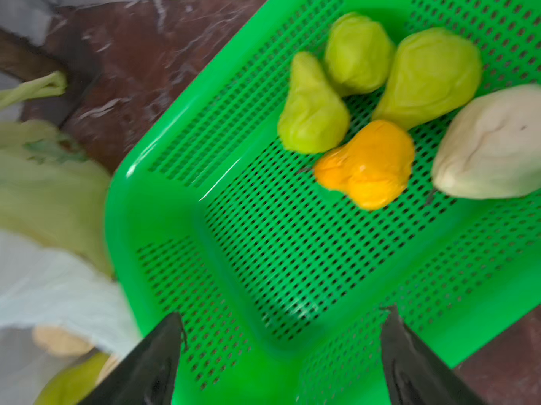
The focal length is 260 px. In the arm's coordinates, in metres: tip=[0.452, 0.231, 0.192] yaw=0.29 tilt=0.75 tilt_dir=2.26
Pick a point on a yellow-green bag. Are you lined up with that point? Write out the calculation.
Yellow-green bag: at (9, 176)
Where the gripper would land if lowered straight down: (339, 271)
Error right in the image ~ -0.303 m
Error up in the image ~ 0.083 m
Image right, in the arm's axes = (cos(yaw), sin(yaw)) = (cos(0.29), sin(0.29)) = (0.958, 0.286)
Image up, in the arm's axes = (-sin(yaw), cos(yaw)) = (-0.286, 0.958)
Move = error right * image right + error up * image up = -0.303 * (0.958, 0.286) + 0.083 * (-0.286, 0.958) = (-0.314, -0.007) m
Goal = tip + move = (0.452, 0.231) + (-0.314, -0.007) = (0.138, 0.224) m
Length of the move = sqrt((-0.314)**2 + (-0.007)**2) = 0.314 m
Lined up (within 0.02 m)? 0.314 >= 0.02, so no
